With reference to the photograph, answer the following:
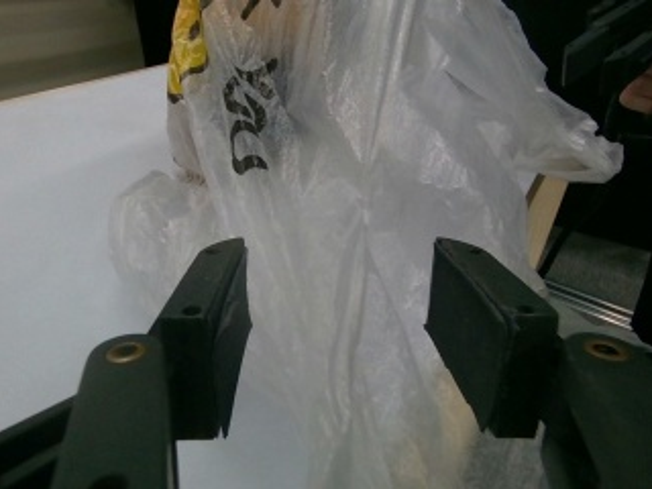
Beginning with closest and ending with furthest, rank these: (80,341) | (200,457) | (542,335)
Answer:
(542,335) → (200,457) → (80,341)

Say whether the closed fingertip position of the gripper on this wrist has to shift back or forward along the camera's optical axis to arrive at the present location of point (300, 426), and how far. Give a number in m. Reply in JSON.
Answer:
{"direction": "forward", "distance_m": 0.082}

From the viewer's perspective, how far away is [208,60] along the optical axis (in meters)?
0.213

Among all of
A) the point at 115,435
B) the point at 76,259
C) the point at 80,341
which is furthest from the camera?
the point at 76,259

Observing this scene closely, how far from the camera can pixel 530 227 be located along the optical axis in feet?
1.194

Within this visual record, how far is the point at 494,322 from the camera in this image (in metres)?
0.075

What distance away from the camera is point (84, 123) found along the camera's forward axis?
1.394ft

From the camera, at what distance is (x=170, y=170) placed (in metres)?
0.370

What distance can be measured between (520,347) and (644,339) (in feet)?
1.782

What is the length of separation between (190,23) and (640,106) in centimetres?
34.6

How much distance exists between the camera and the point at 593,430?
57mm

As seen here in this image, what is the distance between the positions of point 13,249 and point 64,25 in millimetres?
1623

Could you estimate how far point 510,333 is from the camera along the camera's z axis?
7.1cm

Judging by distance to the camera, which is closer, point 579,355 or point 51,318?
point 579,355

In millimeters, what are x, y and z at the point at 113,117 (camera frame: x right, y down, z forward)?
(-221, -132, 443)

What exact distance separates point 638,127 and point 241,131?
0.368m

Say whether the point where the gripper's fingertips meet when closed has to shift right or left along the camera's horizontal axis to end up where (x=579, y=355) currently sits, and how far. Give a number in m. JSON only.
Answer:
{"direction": "right", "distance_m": 0.035}

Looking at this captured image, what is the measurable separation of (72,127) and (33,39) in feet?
4.523

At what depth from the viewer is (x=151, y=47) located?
1.539 meters

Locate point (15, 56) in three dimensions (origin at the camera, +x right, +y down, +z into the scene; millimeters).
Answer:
(-1031, -626, 1394)

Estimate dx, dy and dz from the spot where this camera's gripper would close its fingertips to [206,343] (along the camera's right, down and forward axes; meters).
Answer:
(-0.021, 0.008, -0.044)

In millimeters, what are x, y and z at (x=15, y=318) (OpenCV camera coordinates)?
(-167, 40, 226)

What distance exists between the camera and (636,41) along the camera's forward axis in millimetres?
284

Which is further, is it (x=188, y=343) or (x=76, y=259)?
(x=76, y=259)

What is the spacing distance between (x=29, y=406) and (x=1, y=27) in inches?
64.53

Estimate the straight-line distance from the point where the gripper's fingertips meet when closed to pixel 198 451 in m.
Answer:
0.122

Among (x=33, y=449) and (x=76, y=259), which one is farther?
(x=76, y=259)
